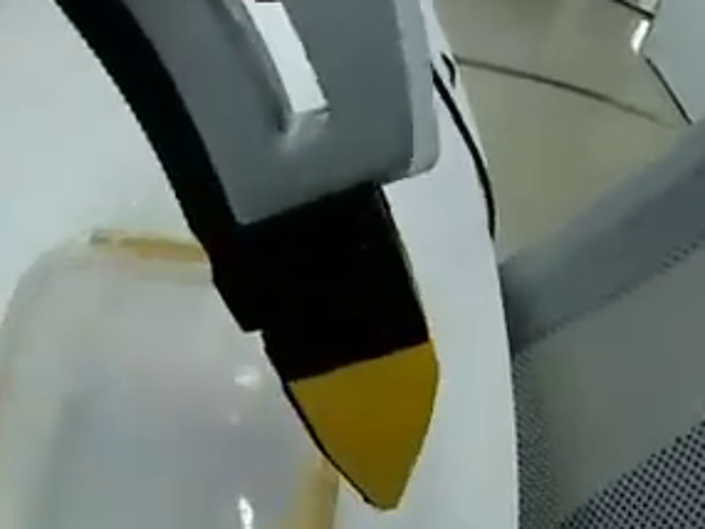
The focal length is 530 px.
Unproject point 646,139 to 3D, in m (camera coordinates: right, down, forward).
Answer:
(1.271, -0.577, 1.948)

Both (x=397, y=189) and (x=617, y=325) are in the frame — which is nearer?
(x=617, y=325)

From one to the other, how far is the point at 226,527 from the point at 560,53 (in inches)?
99.91

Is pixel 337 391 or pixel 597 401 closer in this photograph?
pixel 337 391

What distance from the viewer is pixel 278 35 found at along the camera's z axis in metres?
0.389

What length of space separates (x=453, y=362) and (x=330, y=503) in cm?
8.9

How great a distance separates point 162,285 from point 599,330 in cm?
21.6

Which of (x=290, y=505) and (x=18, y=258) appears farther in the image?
(x=18, y=258)

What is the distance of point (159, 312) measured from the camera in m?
0.232

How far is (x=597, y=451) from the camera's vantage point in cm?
22.3

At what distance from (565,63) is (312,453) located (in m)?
2.422

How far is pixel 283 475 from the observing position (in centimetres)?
19.8

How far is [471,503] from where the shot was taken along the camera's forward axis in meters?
0.204

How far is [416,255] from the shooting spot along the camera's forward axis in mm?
276

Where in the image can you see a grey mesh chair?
(701,406)

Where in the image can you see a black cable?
(466, 134)

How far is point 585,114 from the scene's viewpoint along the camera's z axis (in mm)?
1921

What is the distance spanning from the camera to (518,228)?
1.473m

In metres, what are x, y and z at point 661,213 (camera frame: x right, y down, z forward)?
(0.143, -0.029, 0.211)
